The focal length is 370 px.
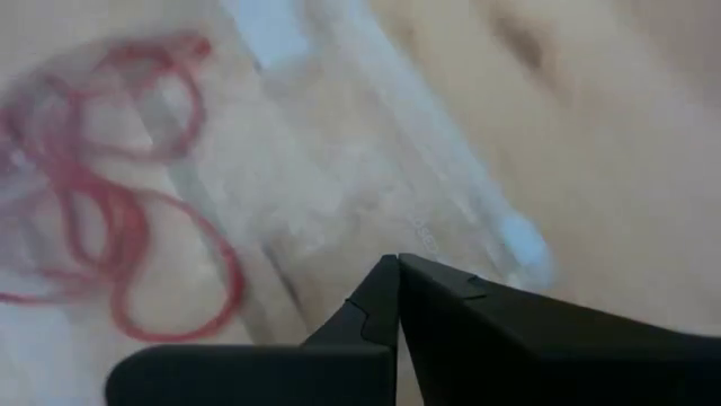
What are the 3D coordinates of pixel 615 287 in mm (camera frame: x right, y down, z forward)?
(80, 26, 113)

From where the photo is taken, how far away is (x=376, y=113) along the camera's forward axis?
13.0 centimetres

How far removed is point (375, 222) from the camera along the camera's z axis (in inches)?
4.74

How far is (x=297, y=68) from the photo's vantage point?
136mm

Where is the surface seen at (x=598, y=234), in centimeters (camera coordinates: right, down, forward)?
(7.7, 0.9, 11.7)

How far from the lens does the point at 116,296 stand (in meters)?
0.12

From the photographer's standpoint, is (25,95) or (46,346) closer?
(46,346)

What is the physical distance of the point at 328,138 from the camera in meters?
0.13

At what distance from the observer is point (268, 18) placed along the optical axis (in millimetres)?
142

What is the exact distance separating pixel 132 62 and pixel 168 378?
0.469 ft

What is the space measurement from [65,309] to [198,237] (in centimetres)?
4.7

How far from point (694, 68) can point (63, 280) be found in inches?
9.11

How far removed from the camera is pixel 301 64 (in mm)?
136

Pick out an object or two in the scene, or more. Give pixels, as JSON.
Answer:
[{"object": "clear bag", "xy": [372, 169]}]

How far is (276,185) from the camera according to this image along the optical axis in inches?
4.90

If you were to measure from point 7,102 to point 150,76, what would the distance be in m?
0.05
